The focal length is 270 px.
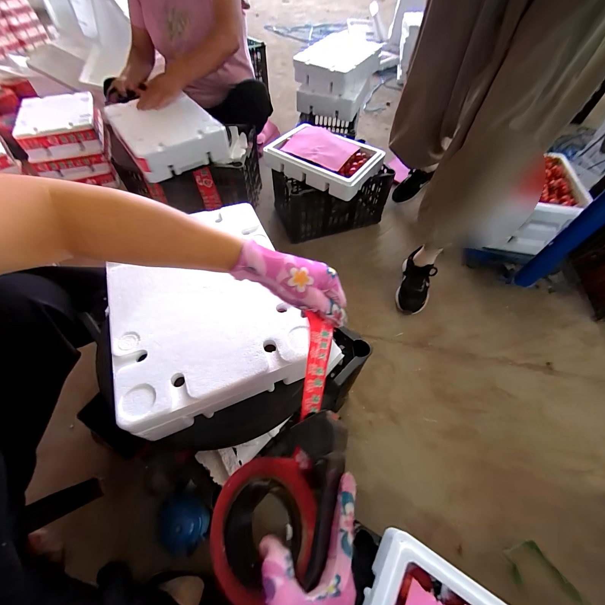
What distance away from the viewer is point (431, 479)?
0.63 metres

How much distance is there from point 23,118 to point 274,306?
148.7 cm

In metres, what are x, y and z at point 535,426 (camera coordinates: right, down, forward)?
(0.622, 0.332, 0.733)

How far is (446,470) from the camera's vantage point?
2.141 ft

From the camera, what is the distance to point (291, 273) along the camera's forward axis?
0.29 m

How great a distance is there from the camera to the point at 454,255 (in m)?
1.06

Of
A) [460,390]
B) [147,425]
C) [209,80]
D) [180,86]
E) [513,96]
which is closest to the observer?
[147,425]

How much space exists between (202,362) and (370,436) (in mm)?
524

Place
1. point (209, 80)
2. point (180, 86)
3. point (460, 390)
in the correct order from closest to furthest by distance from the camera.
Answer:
point (460, 390) < point (180, 86) < point (209, 80)

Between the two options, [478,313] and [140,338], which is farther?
[478,313]

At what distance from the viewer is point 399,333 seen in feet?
2.83

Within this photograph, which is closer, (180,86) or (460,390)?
(460,390)

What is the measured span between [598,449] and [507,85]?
902mm

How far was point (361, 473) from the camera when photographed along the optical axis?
64.8cm

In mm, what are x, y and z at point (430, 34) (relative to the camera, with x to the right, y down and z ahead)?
(283, -595, 608)

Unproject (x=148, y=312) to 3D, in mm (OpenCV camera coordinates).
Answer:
(-220, 14, 391)

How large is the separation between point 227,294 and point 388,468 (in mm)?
561

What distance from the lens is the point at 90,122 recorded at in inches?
45.03

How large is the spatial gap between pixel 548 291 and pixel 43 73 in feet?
9.38

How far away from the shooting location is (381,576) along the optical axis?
1.165ft

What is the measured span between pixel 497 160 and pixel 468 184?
0.08m

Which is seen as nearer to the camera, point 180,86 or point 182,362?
point 182,362

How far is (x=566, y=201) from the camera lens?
2.766 ft
